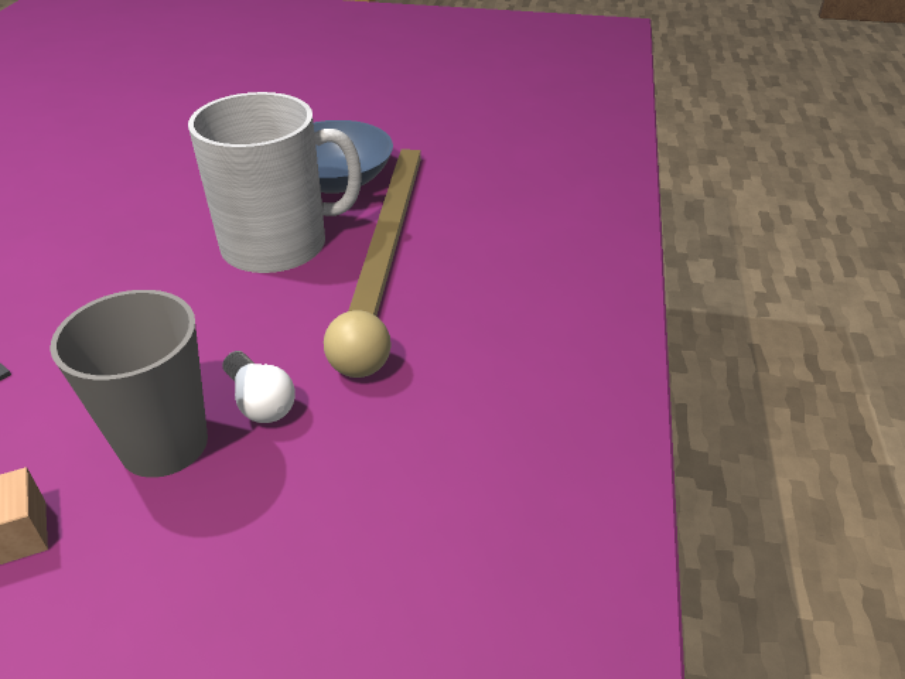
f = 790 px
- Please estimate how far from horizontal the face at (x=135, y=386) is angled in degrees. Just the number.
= 83
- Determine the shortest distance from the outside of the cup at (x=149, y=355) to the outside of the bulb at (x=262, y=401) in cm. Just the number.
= 1.8
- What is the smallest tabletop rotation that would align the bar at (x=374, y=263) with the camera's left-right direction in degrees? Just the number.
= 84
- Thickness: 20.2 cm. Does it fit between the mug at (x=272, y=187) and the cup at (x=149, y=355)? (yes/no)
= No.
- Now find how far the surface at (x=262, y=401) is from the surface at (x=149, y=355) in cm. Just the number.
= 7.1
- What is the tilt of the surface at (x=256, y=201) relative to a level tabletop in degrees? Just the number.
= 89
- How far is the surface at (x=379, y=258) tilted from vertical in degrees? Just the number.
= 89
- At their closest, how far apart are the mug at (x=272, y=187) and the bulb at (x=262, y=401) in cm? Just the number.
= 11.3
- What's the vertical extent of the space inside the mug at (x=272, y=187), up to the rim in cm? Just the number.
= 10.2
